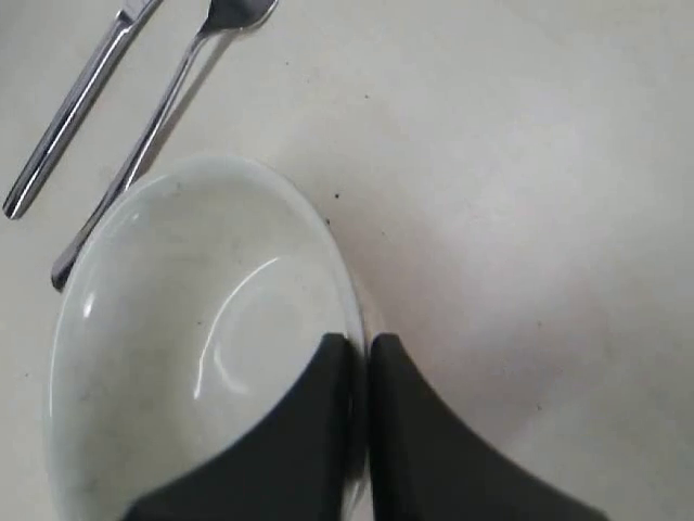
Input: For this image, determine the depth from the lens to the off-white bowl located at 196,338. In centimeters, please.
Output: 18.4 centimeters.
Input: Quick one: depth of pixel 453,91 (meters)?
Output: 0.178 meters.
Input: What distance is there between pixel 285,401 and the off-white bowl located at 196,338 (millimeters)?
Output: 107 millimeters.
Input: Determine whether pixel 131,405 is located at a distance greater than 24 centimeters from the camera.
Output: No.
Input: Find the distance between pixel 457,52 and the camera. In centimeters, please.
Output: 17.8 centimeters.
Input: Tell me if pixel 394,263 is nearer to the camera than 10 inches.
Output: Yes.
